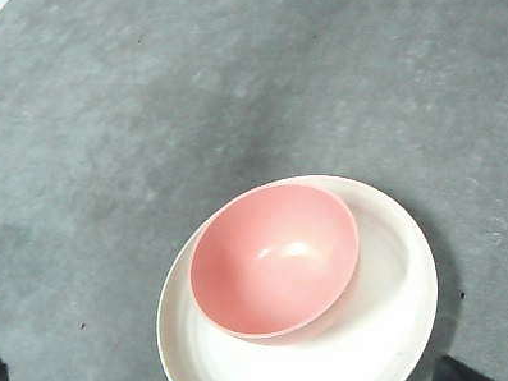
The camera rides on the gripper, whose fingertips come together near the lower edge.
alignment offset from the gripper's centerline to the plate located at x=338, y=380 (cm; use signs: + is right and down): [7.6, 14.9]
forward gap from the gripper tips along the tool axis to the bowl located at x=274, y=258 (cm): 30.6
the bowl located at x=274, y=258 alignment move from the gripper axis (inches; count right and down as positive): [1.6, 4.1]
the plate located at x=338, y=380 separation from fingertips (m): 0.268
